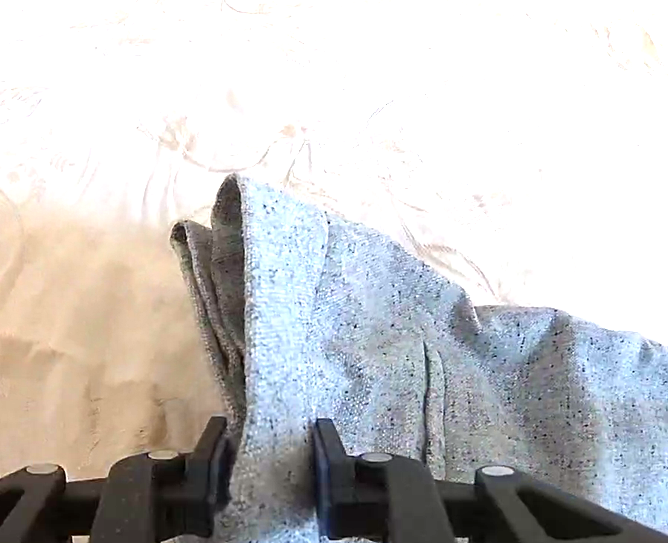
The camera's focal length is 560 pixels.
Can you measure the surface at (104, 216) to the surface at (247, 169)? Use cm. 9.1cm
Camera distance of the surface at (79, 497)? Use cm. 8.4cm
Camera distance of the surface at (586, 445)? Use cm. 21.8cm
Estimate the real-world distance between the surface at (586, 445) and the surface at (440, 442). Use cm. 7.4cm
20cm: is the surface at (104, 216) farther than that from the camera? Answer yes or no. Yes
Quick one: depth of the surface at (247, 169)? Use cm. 33.0cm
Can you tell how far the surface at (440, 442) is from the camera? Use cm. 20.1cm
